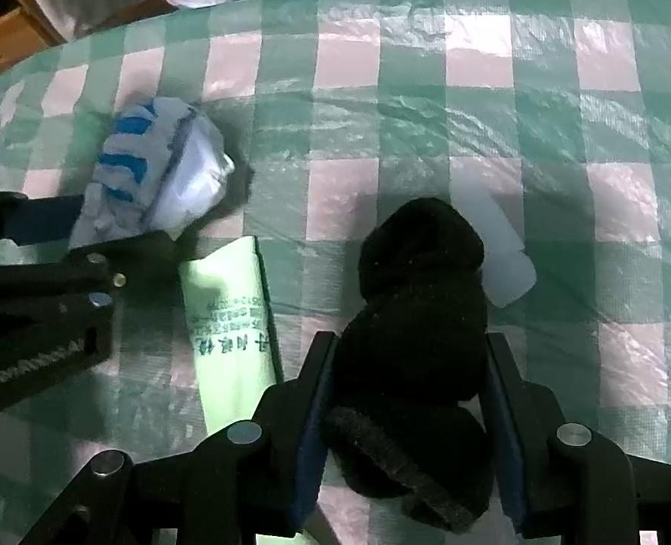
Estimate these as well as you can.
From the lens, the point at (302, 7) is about 20.1 cm away.
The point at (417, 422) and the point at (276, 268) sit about 11.1 cm from each other.
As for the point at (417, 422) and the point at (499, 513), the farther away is the point at (499, 513).
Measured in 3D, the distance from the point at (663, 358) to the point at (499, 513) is 9.0 cm.
